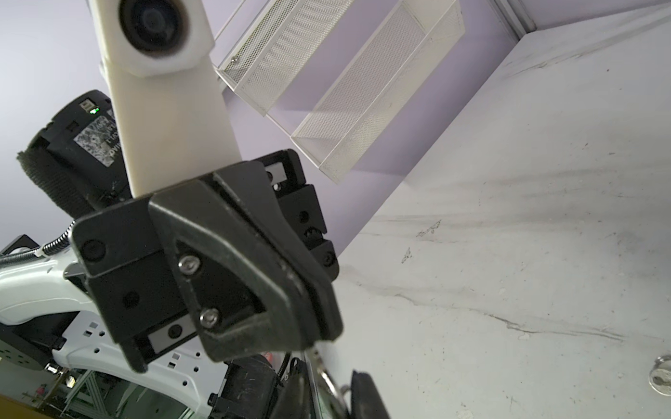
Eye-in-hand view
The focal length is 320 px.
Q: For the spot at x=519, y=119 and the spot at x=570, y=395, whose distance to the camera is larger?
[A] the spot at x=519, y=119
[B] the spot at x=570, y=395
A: [A]
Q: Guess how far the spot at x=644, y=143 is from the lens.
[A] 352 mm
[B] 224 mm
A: [A]
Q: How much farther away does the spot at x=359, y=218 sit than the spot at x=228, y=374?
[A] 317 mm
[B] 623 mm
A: [A]
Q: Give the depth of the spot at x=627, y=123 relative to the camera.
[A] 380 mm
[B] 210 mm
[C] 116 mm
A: [A]
